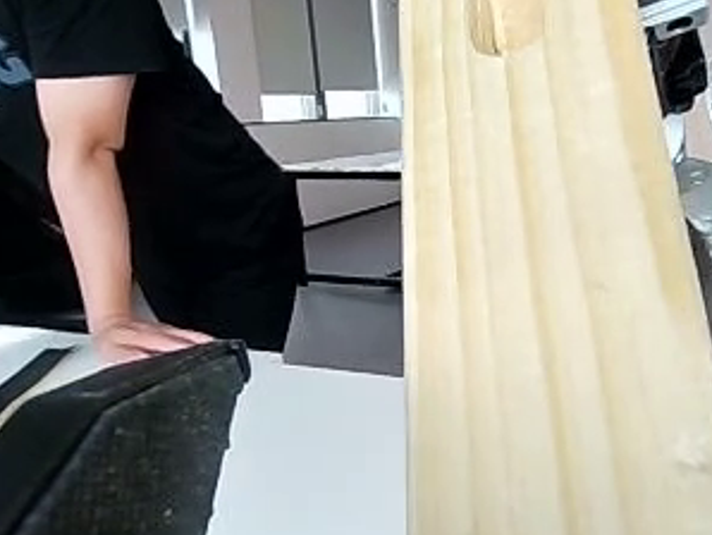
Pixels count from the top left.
(1) Check whether the surface at x=706, y=464 lies at a greater depth than the surface at x=68, y=17.
Solution: no
(2) Checking: how far is the surface at x=586, y=211 from my camera right now?
Solution: 0.091 metres
(3) Is the surface at x=8, y=388 in excess of 2 metres from the lens?
Solution: no
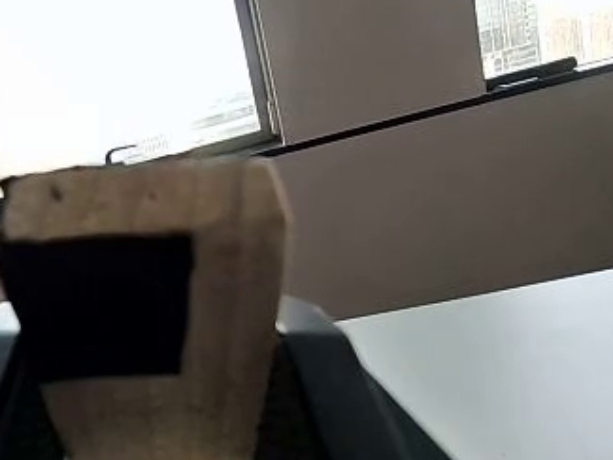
(4) Check whether the surface at x=598, y=408 lies at a greater depth than the surface at x=23, y=372.
Solution: yes
(5) Checking: how far is the surface at x=519, y=442 from my camera right now?
Solution: 0.545 metres
(6) Is the surface at x=231, y=146 in excess of 3 metres from the lens?
Solution: no
